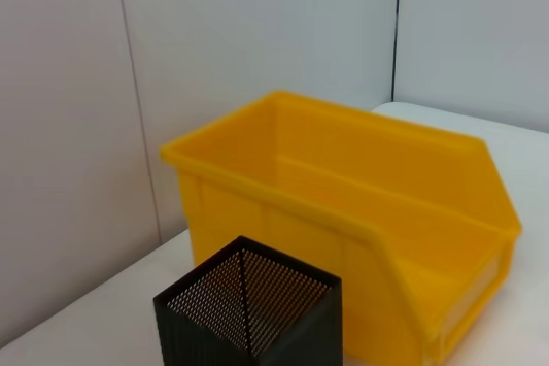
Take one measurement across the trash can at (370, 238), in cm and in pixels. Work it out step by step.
Physical span ~ 24.2 cm
Edge pixels: (179, 192), (508, 272)
Span in the image = sqrt((508 - 179)**2 + (272 - 192)**2) = 339 px
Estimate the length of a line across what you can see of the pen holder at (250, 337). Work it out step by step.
Physical span ~ 9.7 cm
Edge pixels: (157, 322), (341, 322)
Span in the image = 341 - 157 = 184 px
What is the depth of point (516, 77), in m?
0.726
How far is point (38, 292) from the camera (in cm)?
48.4
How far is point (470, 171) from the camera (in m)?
0.449
